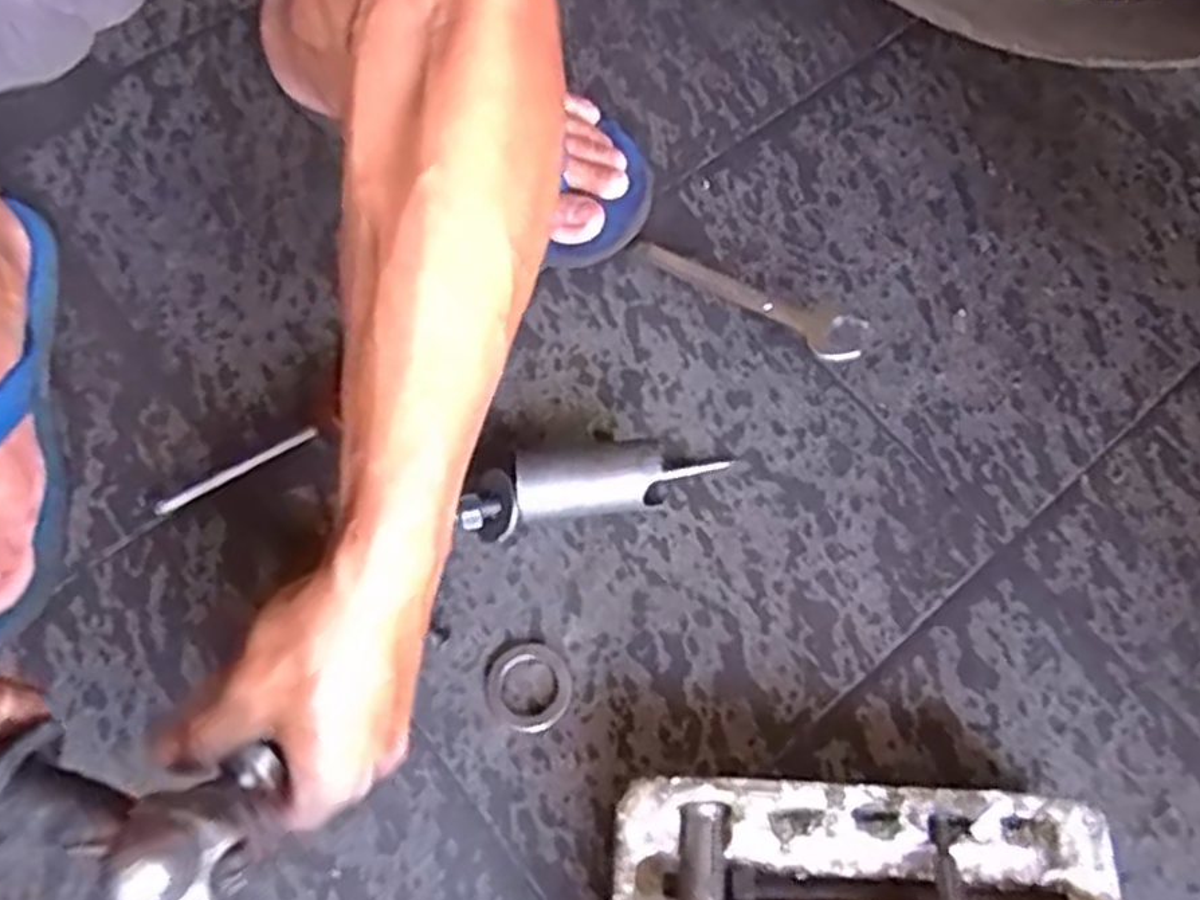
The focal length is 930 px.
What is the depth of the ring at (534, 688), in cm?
47.0
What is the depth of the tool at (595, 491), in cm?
49.8
